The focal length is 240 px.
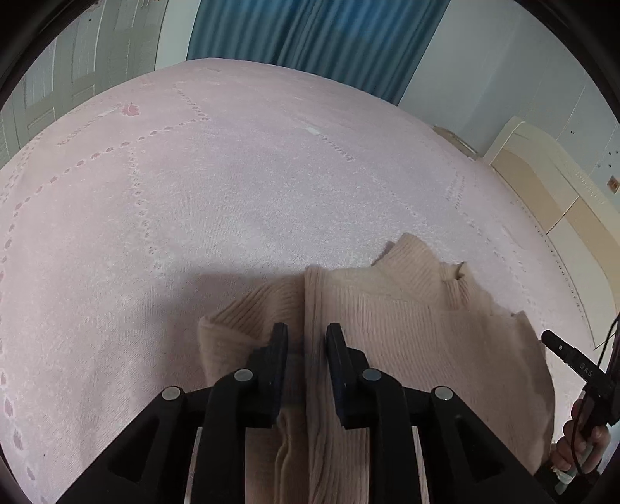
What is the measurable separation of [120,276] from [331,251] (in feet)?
0.573

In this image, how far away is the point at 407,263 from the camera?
0.722 feet

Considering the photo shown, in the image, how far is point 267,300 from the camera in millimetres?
135

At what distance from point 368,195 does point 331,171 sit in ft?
0.200

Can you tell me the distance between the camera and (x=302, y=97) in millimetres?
541

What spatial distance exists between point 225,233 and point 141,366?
12.1 centimetres

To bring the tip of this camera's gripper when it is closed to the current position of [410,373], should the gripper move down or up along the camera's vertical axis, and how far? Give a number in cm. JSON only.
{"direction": "down", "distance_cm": 4.0}

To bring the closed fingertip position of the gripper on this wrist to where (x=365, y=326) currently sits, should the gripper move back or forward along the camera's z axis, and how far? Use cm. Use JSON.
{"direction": "forward", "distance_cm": 2.9}

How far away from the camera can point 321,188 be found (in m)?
0.269

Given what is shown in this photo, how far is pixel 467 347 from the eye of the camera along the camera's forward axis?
0.181 metres

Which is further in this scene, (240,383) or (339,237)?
(339,237)

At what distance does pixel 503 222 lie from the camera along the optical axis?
1.830 feet

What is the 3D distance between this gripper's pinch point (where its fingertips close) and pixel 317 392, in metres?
0.037

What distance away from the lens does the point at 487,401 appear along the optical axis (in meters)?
0.150

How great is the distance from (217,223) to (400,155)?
18.34 inches

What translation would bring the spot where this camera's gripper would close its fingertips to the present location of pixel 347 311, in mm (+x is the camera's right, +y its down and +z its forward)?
(28, -6, 29)

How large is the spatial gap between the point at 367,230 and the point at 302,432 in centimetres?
20.5

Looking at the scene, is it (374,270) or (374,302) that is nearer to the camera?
(374,302)

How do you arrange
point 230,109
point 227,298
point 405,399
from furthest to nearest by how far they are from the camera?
1. point 230,109
2. point 227,298
3. point 405,399

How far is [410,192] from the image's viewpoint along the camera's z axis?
1.172 feet

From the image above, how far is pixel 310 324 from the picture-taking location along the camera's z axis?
0.123m

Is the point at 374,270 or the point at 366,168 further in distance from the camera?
the point at 366,168

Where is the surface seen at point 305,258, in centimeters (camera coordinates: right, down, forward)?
(-0.1, -0.9, 19.4)

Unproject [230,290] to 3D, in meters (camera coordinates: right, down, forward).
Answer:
(-0.052, 0.015, 0.157)

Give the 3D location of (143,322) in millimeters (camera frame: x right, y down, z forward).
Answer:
(-104, 34, 123)

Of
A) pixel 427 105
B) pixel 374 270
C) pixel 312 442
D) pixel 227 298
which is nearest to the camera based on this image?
pixel 312 442

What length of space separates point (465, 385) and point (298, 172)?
0.956ft
